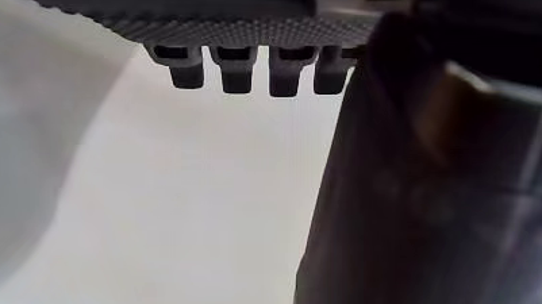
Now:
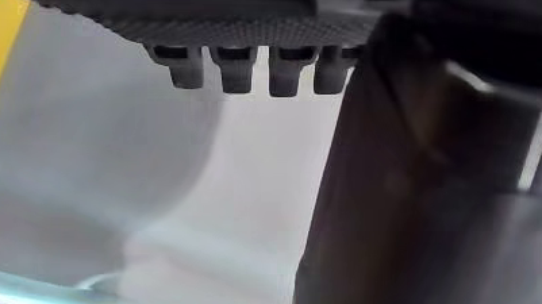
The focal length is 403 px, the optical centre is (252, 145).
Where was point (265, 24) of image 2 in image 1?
on the gripper
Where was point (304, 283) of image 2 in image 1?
on the gripper
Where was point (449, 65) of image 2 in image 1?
on the gripper
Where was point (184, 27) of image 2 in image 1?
on the gripper
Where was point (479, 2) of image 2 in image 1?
on the gripper
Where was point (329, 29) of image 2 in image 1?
on the gripper
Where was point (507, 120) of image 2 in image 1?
on the gripper
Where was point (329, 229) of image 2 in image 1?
on the gripper
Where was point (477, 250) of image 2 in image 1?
on the gripper
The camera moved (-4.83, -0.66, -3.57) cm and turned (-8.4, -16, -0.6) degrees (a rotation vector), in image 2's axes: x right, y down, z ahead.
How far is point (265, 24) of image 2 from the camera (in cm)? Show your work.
Same point in image 1: it moves with the camera, so can't triangulate
Estimated depth ≈ 6.6 cm
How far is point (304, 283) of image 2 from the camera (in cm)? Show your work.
Same point in image 1: it moves with the camera, so can't triangulate
Estimated depth ≈ 7.3 cm
